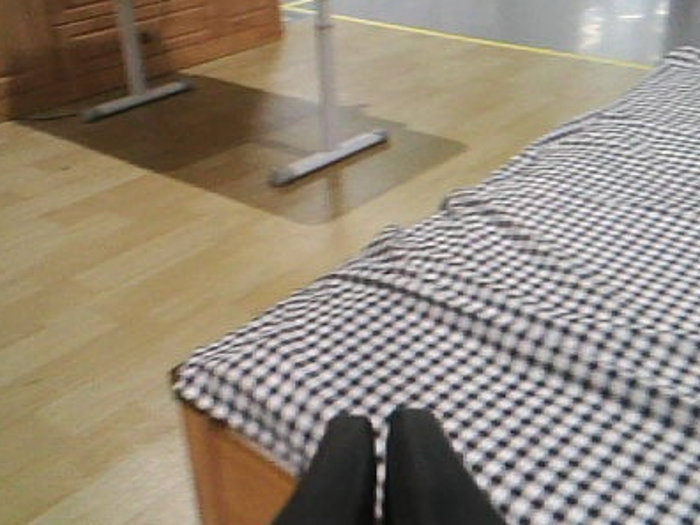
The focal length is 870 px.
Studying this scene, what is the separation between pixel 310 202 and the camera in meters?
2.52

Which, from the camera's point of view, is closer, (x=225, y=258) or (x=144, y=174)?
(x=225, y=258)

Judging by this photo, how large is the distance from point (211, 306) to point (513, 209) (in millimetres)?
965

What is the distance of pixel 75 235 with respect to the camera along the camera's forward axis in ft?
7.79

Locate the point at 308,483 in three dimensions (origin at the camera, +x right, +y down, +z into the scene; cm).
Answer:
(-0.4, 2.4, 9.5)

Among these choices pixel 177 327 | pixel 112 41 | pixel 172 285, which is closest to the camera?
pixel 177 327

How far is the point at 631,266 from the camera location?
42.14 inches

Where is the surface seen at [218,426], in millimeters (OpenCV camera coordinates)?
(-145, 182, 972)

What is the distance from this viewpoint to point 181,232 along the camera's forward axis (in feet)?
7.77

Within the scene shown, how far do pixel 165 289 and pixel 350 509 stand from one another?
2.06 metres

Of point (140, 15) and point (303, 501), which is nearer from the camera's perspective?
point (303, 501)

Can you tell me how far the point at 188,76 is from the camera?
3.69m

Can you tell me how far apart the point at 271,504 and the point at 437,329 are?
10.56 inches

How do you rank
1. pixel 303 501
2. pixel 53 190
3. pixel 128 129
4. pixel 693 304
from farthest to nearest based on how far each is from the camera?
pixel 128 129 → pixel 53 190 → pixel 693 304 → pixel 303 501

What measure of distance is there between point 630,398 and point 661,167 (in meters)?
0.63

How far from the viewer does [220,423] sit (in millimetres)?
964

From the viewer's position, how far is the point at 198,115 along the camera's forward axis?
10.607 ft

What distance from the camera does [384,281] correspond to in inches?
42.17

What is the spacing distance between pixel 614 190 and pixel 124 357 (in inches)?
42.25

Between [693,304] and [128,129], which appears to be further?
[128,129]

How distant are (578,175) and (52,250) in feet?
4.90

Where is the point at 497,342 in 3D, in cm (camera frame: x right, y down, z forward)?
(16.0, 8.6, 93.8)

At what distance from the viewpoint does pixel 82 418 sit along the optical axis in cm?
167.5
